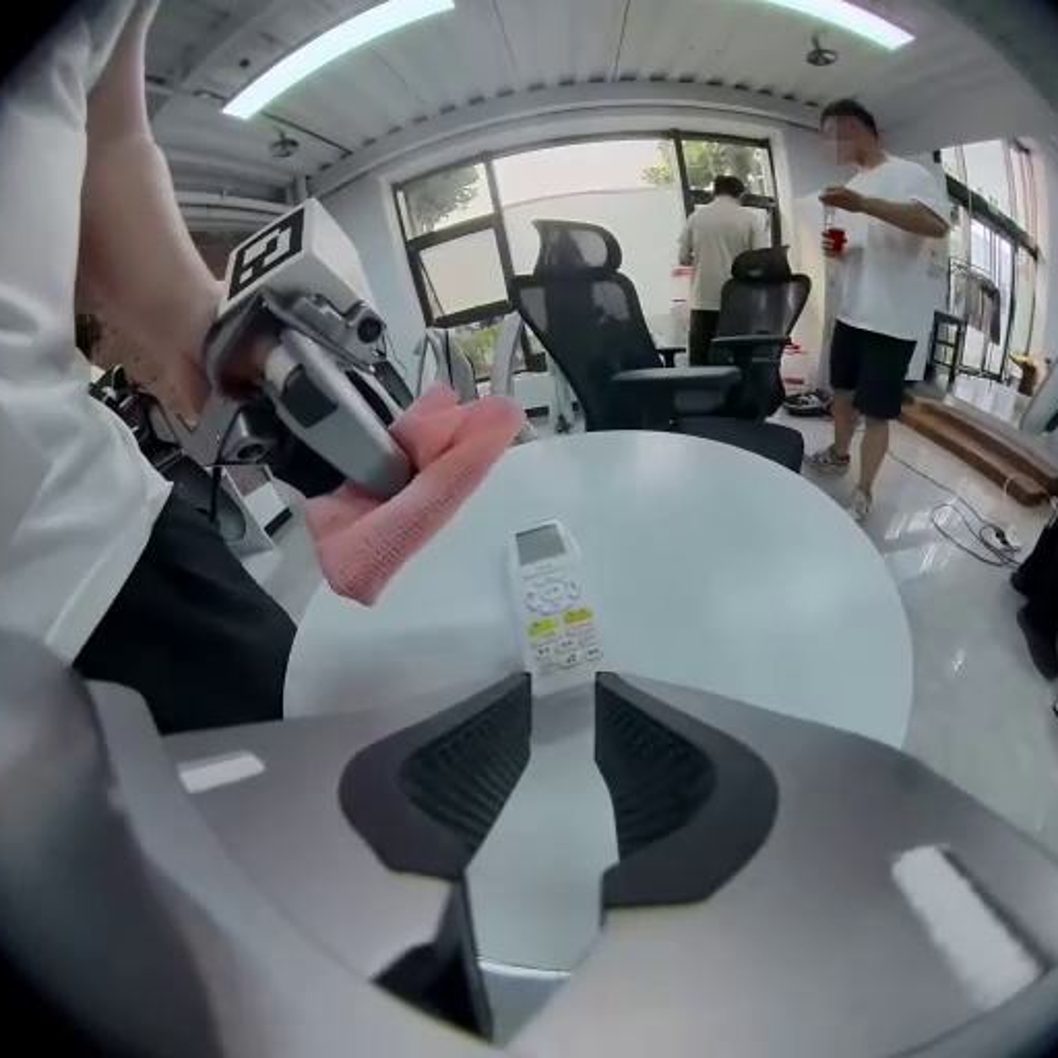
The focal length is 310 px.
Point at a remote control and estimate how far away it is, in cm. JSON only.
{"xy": [554, 598], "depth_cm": 19.7}
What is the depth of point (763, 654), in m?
0.15
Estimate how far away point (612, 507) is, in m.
0.30
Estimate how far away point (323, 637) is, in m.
0.22
